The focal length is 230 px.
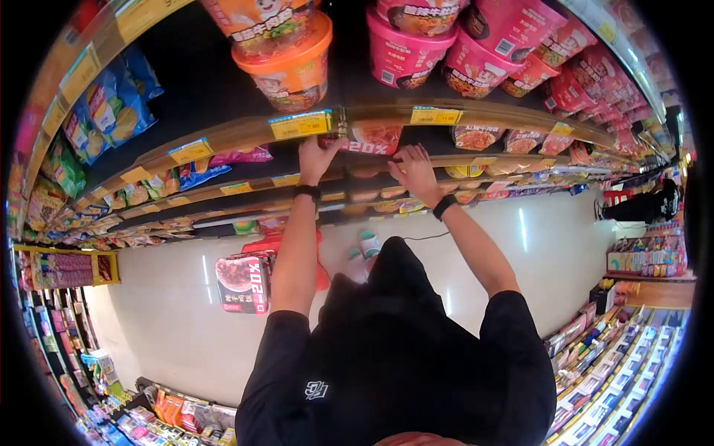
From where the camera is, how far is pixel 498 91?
1.009 feet

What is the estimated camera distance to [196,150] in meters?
0.297

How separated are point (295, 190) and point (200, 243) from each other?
1296 millimetres

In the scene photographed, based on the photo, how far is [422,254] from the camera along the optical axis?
4.191 metres

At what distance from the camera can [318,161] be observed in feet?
1.594

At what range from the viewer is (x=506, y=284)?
319mm

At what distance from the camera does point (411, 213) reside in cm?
143.6

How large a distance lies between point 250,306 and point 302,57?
638 mm

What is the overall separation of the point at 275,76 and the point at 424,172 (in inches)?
14.64

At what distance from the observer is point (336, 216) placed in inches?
53.46

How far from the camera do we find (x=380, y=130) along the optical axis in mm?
454

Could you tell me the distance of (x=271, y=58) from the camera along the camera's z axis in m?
0.173

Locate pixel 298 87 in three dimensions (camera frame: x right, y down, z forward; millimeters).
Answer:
(-66, -152, 228)

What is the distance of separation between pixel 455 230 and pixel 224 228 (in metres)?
1.312

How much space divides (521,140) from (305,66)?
2.013ft

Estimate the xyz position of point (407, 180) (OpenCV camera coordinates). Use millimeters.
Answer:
(118, -86, 504)

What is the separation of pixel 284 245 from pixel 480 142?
0.544 metres

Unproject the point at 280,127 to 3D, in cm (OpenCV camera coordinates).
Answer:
(-10.7, -13.1, 29.9)
